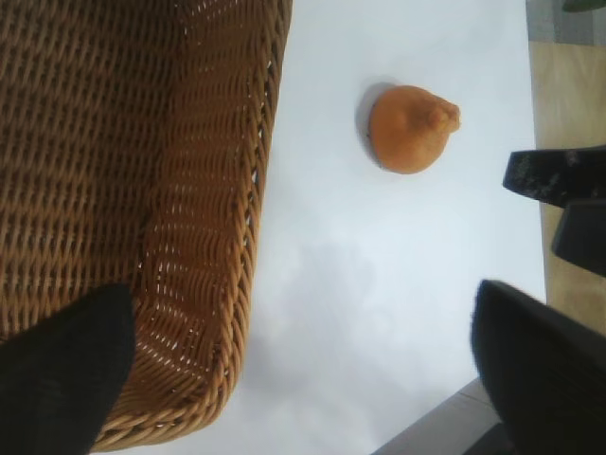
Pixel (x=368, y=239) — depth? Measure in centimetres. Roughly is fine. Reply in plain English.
In this image, the depth of pixel (x=368, y=239) is roughly 45cm.
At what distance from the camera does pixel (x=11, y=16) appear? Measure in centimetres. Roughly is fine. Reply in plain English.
Relative to the camera, pixel (x=11, y=16) sits at a depth of 24cm.
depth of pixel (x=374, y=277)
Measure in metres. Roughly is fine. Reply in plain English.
The distance between the lens and pixel (x=374, y=277) is 0.46m.
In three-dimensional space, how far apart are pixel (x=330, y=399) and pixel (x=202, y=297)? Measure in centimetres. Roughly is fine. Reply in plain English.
The direct distance between pixel (x=330, y=399) and pixel (x=202, y=297) works out to 22cm.
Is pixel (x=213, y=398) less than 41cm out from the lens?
Yes.
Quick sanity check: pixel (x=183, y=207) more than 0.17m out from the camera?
Yes.
